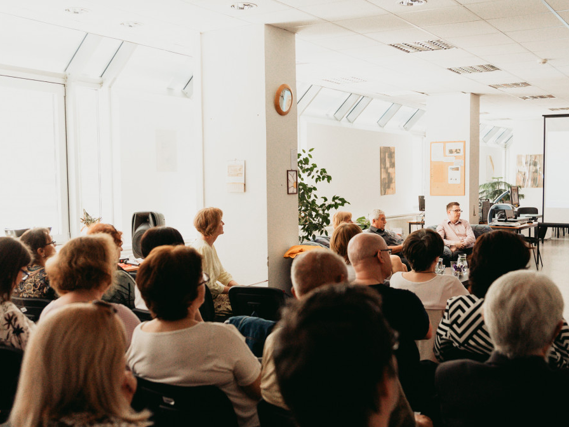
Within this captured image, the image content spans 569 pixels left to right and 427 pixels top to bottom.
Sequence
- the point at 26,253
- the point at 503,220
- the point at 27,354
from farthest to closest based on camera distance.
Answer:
1. the point at 503,220
2. the point at 26,253
3. the point at 27,354

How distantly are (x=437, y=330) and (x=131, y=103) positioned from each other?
6.33 meters

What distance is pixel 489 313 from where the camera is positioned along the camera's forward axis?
1.79m

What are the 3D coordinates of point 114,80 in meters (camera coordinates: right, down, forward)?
(-2.06, -1.62, 8.03)

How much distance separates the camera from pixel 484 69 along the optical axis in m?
8.69

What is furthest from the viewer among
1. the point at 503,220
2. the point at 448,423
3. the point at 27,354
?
the point at 503,220

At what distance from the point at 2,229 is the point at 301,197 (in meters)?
3.29

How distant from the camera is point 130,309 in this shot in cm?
345

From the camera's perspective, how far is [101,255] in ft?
9.28

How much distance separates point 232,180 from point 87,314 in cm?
505

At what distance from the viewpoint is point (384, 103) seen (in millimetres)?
13765

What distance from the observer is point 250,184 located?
250 inches

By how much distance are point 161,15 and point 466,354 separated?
4.65m

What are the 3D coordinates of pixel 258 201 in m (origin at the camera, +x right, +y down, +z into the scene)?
(-0.25, -0.12, 6.29)

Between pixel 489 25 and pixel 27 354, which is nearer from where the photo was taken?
pixel 27 354

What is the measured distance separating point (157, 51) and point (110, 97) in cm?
91

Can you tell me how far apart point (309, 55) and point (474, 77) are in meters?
2.90

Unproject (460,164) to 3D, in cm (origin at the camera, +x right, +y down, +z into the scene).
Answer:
(298, -83, 1064)

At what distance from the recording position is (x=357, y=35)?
6.76 m

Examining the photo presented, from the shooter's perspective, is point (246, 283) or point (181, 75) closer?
point (246, 283)

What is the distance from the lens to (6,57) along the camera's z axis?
7.08m

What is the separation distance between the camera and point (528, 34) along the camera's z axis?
659 centimetres
